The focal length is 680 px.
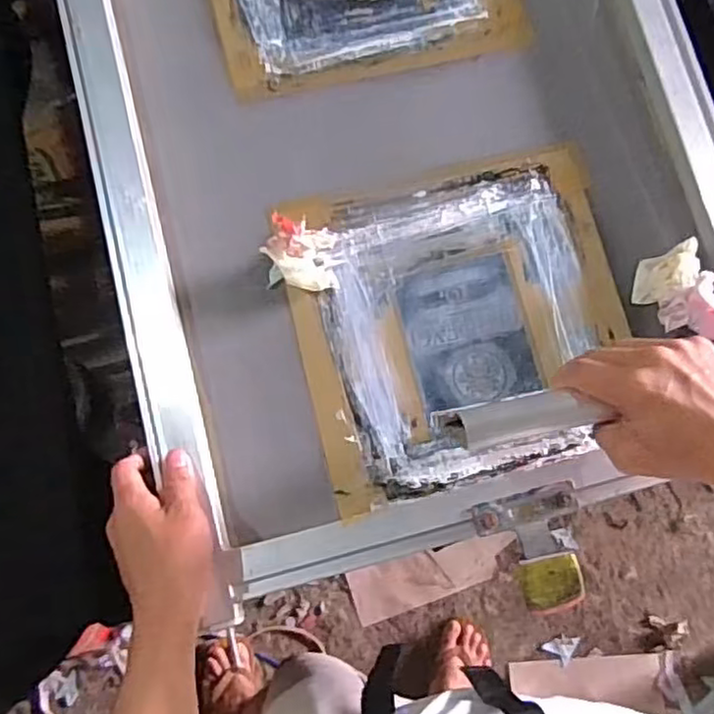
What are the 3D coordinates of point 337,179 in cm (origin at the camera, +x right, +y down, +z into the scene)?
(-1.4, -16.4, 65.4)

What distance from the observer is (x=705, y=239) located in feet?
1.89

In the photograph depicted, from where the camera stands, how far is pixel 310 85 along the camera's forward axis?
65.0 cm

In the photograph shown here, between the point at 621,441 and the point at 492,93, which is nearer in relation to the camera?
the point at 621,441

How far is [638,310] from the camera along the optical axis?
57.1 cm

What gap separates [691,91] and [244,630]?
1.20m

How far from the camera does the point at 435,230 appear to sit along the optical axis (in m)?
0.61

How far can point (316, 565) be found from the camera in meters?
0.53

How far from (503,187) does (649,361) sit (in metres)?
0.27

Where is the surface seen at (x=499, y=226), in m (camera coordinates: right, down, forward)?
(0.130, -0.114, 0.601)

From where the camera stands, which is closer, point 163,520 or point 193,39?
point 163,520

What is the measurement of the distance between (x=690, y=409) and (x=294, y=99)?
1.485 feet

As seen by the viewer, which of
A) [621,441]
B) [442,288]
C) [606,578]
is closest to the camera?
[621,441]

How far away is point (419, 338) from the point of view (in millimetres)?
580

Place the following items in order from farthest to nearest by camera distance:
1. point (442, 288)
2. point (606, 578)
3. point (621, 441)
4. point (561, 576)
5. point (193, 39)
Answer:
1. point (606, 578)
2. point (193, 39)
3. point (442, 288)
4. point (561, 576)
5. point (621, 441)

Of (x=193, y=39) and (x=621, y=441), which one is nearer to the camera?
(x=621, y=441)

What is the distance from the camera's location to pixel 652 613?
1319mm

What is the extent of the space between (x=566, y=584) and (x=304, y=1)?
0.58 meters

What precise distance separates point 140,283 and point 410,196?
241 mm

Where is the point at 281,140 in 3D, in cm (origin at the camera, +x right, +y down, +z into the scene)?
(-6.4, -19.2, 63.9)

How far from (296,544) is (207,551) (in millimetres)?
68

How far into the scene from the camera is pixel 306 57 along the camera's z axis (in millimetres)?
659

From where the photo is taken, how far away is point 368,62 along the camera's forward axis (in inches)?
25.77
